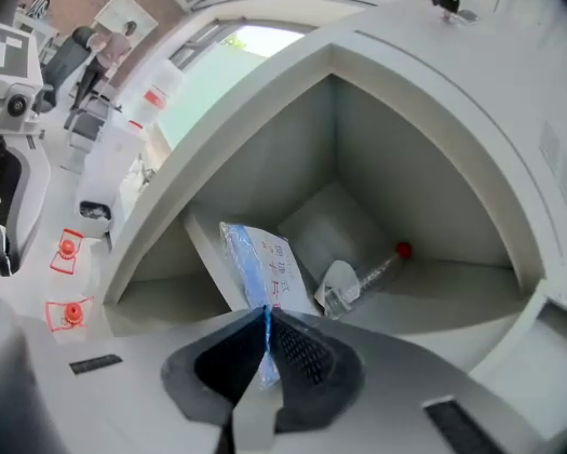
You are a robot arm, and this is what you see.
What's the range from the camera to the spot at 130,291? Answer in inches. Tell me briefly.

About 8.0 inches from the camera.

Which is nearer to the camera, would you say: the spot at 282,84 or the spot at 217,240? Tell me briefly.

The spot at 282,84 is nearer.

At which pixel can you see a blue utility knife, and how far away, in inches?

This image doesn't seem to have a blue utility knife in it.

